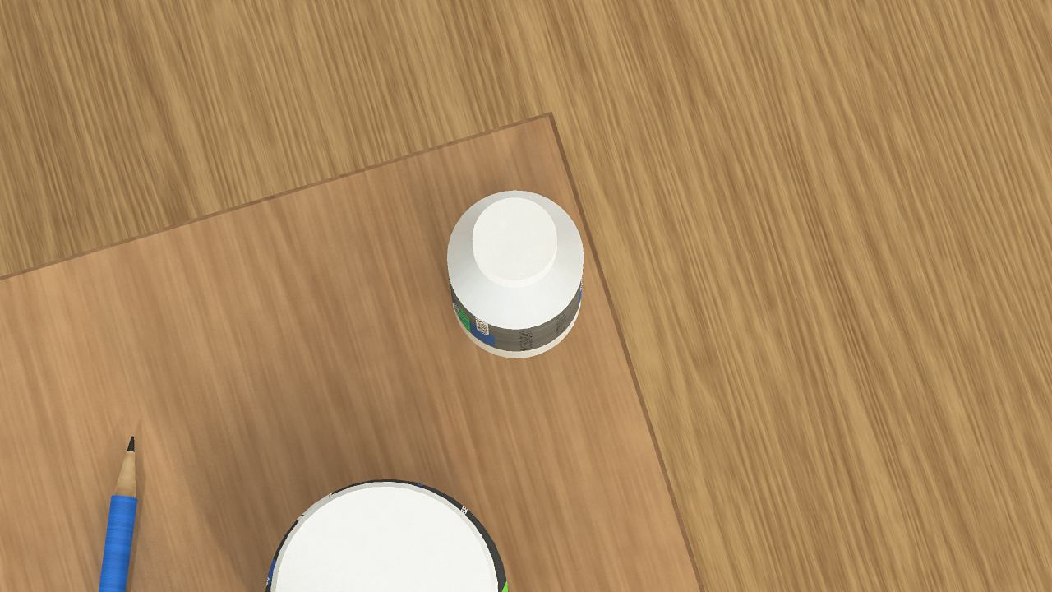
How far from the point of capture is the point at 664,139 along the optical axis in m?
2.08

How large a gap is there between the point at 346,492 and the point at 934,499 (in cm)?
98.1

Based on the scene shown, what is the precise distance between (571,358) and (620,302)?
2.773ft

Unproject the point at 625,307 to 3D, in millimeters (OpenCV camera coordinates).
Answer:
(64, 7, 2057)

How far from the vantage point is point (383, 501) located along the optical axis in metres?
1.11

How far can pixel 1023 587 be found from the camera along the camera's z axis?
6.628 feet

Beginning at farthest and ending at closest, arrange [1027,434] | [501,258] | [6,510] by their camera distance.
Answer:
[1027,434], [6,510], [501,258]

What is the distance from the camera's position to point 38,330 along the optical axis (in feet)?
3.99

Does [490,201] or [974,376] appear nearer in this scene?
[490,201]

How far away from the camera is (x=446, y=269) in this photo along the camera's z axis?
4.005 ft

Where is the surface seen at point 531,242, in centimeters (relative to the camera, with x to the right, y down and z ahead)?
(0.2, -1.9, 111.9)

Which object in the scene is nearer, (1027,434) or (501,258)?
(501,258)

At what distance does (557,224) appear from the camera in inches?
44.90

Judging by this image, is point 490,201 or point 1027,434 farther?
point 1027,434

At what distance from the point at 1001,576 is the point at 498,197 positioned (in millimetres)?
952

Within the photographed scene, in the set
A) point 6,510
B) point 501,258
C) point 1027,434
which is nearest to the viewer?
point 501,258

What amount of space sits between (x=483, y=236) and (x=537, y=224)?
0.02 metres

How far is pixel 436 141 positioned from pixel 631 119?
0.13 meters

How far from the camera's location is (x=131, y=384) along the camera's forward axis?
1.21 meters

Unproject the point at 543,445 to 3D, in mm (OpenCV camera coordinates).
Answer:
(7, 57, 1207)

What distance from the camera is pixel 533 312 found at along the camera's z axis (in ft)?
3.75

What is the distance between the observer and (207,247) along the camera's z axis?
122.3 cm

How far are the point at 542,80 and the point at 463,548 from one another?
1.01 m
